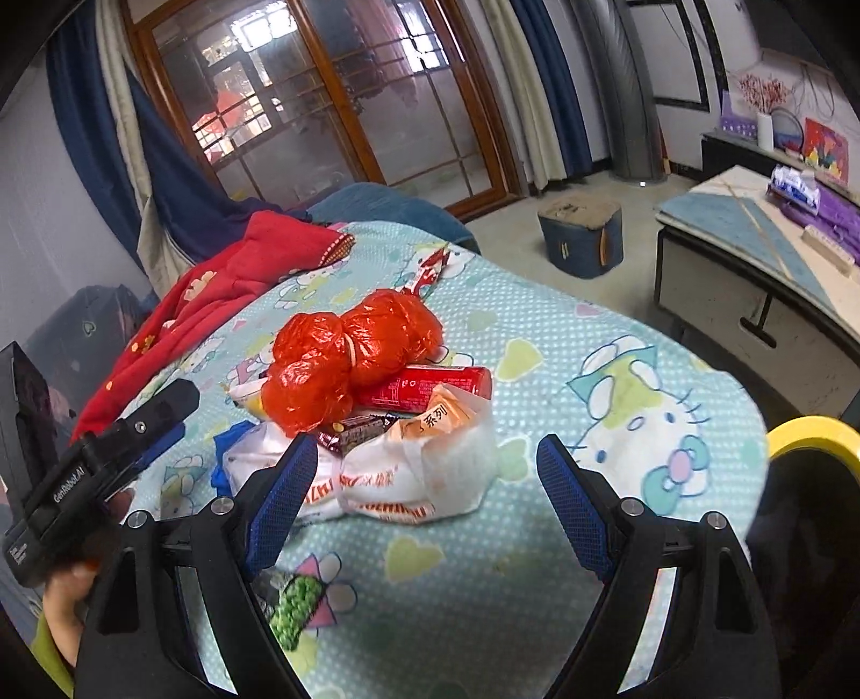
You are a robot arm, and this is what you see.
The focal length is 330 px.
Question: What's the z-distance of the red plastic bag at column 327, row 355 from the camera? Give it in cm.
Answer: about 18.0 centimetres

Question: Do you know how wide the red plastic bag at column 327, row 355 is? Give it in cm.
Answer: about 5.4 centimetres

